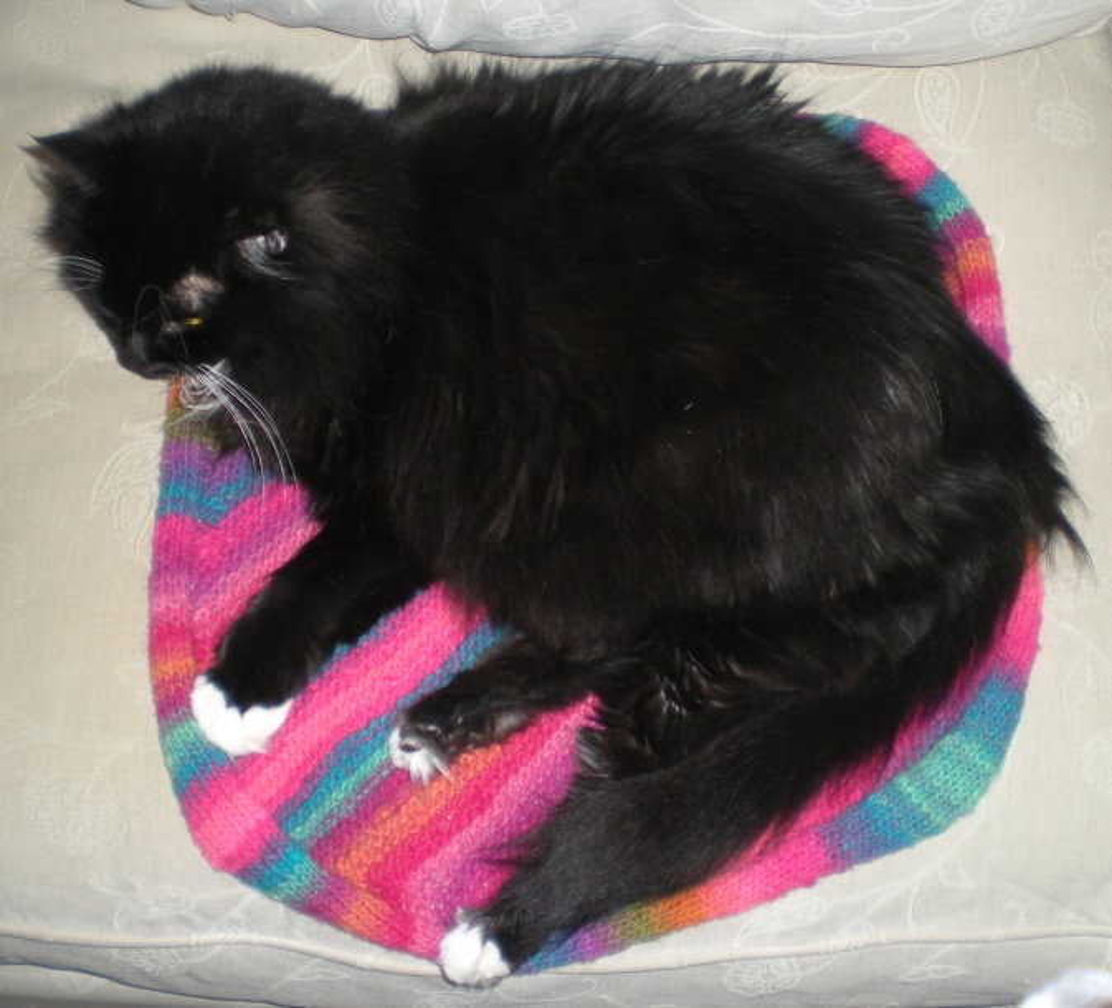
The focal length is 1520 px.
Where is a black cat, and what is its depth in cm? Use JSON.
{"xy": [574, 430], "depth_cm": 68.5}
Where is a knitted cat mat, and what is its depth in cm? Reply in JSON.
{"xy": [501, 792], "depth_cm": 72.7}
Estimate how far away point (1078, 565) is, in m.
0.740
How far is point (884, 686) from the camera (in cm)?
67.8
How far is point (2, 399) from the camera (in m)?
0.781
